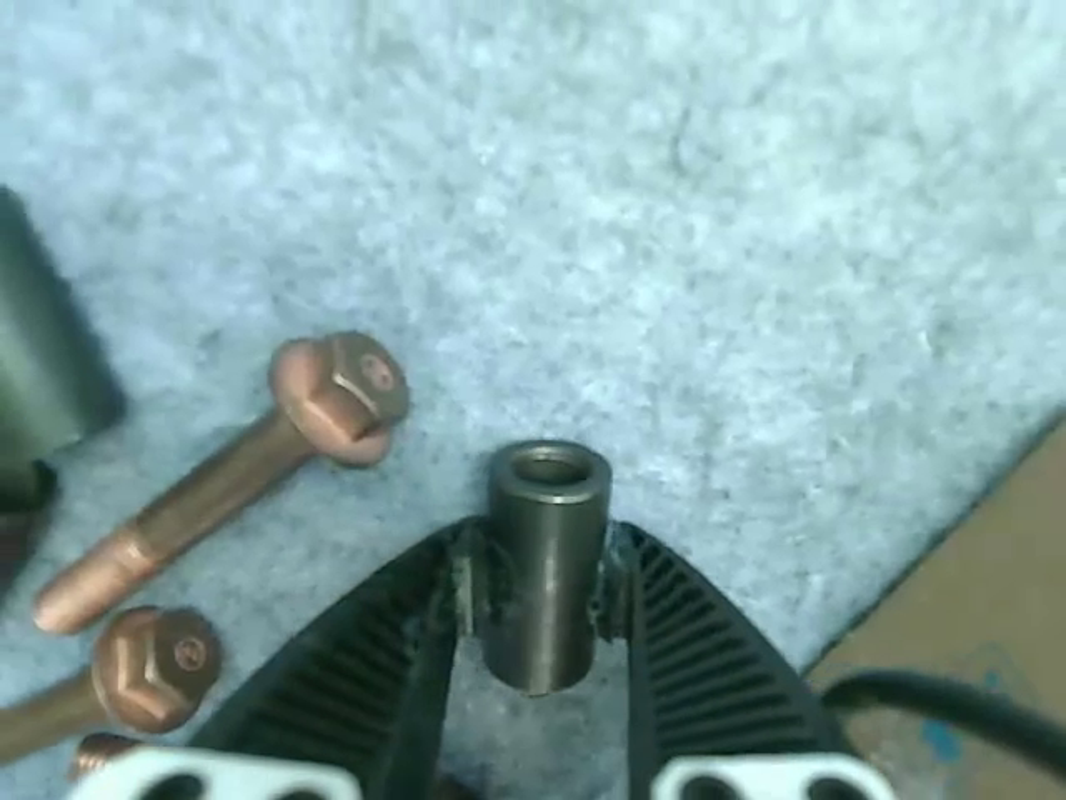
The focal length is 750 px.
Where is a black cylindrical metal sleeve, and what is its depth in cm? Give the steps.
Pixel: (542, 475)
Endpoints: (530, 694), (554, 442)
Apparent size = sqrt((554 - 530)^2 + (694 - 442)^2) = 253 px
Physical size: about 3.9 cm
Distance from the camera = focal length * physical size / apparent size = 750 * 3.9 / 253 = 11.6 cm
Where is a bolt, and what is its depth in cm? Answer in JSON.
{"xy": [338, 387], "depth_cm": 9.7}
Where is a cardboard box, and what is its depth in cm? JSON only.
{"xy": [975, 615], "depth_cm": 10.5}
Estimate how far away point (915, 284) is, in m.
0.11
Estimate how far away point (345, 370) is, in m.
0.10
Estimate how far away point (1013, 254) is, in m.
0.10
